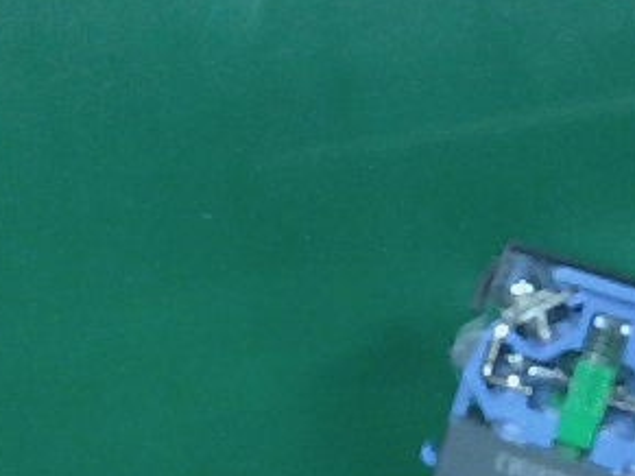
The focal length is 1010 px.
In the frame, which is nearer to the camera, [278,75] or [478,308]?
[478,308]

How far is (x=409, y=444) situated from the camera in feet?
0.549

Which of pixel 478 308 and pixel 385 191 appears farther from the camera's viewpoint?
pixel 385 191

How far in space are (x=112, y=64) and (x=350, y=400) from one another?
0.216ft

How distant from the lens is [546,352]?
0.414 feet

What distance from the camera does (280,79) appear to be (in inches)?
6.50

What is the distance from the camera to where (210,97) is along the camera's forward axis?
16.5cm

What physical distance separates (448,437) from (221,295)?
0.054m

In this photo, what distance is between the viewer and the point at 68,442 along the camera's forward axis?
16.8 cm

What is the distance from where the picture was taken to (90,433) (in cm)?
16.8

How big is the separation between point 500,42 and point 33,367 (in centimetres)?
9.2

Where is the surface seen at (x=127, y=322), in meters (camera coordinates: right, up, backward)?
(-0.031, -0.014, -0.167)

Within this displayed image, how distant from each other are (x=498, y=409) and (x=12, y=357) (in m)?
0.084

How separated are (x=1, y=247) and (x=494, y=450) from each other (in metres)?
0.088

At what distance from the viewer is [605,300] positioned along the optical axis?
0.128 m

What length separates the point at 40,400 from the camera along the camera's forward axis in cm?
16.8

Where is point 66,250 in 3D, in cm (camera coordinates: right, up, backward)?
(-4.0, -0.2, -16.7)

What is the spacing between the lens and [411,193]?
16.5 centimetres

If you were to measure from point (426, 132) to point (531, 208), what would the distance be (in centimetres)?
2.1

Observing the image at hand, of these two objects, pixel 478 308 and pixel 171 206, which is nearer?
pixel 478 308

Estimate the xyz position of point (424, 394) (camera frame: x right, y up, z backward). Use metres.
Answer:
(0.018, -0.026, -0.167)
